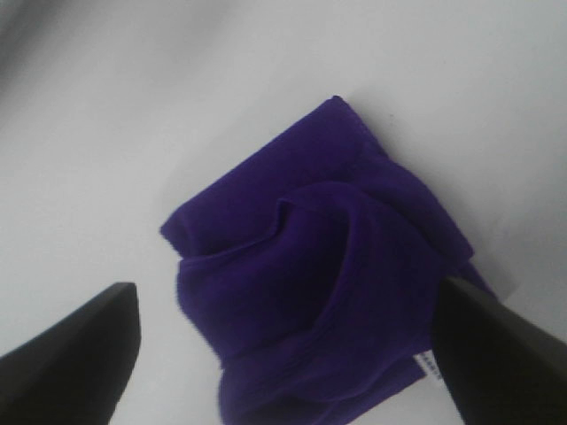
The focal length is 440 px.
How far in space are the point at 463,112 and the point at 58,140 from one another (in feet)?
0.747

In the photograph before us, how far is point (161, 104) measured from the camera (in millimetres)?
252

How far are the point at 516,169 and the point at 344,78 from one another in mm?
94

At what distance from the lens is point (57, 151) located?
0.266 metres

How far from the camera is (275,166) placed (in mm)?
215

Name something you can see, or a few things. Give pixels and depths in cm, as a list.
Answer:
- towel (319, 293): 19.9 cm

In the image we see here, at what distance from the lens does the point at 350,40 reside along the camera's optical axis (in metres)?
0.229

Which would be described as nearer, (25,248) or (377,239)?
(377,239)

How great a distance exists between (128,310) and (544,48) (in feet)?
0.701

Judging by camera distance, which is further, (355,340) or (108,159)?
(108,159)

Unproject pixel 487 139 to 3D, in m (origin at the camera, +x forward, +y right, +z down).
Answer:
(0.214, 0.098, -0.028)

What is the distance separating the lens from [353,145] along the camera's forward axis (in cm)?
20.9

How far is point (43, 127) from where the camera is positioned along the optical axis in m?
0.270

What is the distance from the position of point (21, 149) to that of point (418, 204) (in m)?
0.234

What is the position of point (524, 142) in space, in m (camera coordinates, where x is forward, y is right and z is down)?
(0.211, 0.113, -0.026)

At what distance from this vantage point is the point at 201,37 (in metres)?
0.249

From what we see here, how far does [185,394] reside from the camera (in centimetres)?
23.6
